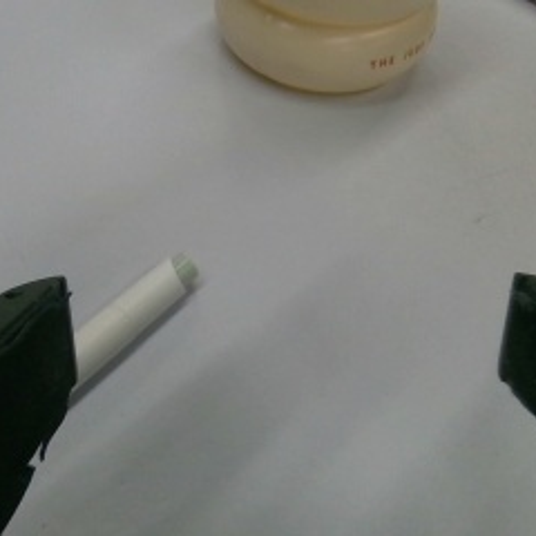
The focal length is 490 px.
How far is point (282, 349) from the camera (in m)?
0.153
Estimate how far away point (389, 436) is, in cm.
14.1
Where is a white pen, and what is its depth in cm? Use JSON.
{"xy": [110, 331], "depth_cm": 14.3}
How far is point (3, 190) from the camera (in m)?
0.181
